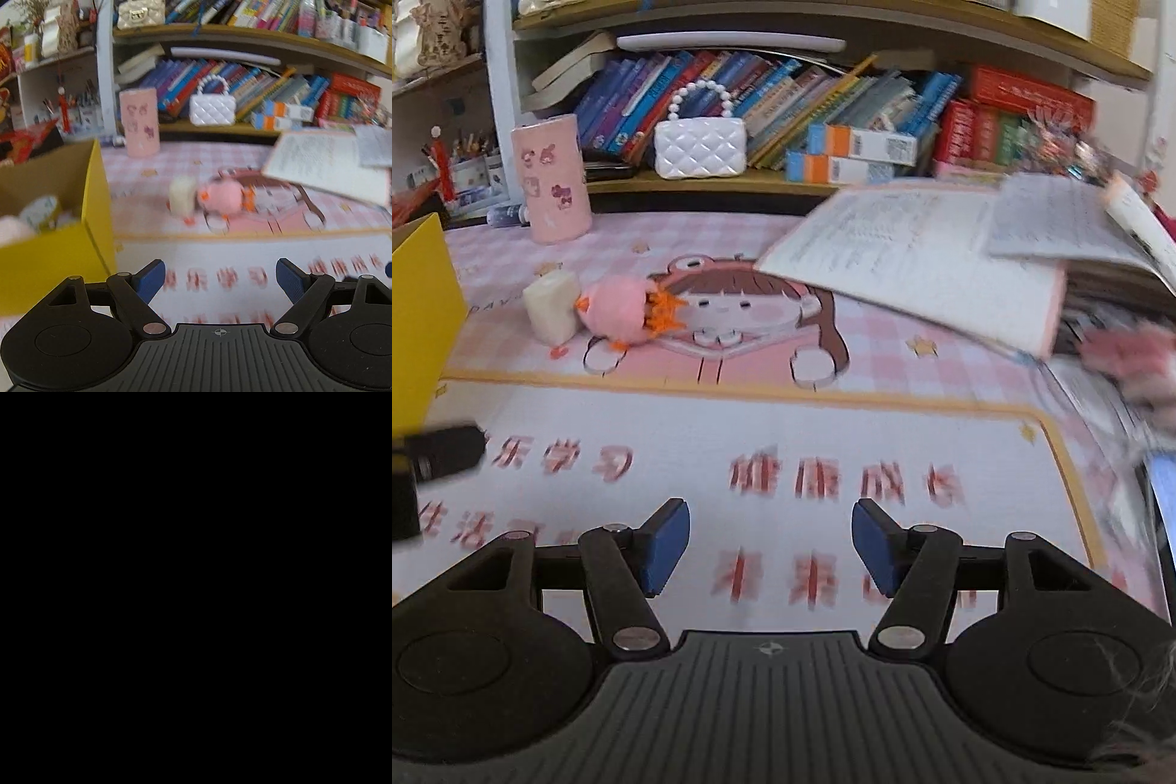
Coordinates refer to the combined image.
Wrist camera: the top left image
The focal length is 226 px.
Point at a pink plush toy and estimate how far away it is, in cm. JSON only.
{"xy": [220, 198], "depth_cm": 33.8}
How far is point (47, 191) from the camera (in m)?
0.303
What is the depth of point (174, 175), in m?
0.454
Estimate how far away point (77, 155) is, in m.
0.303
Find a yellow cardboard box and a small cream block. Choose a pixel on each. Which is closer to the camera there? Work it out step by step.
Yellow cardboard box: pixel (42, 256), depth ~ 15.1 cm
Small cream block: pixel (182, 200), depth ~ 33.2 cm
Depths: 15.1 < 33.2
Answer: yellow cardboard box
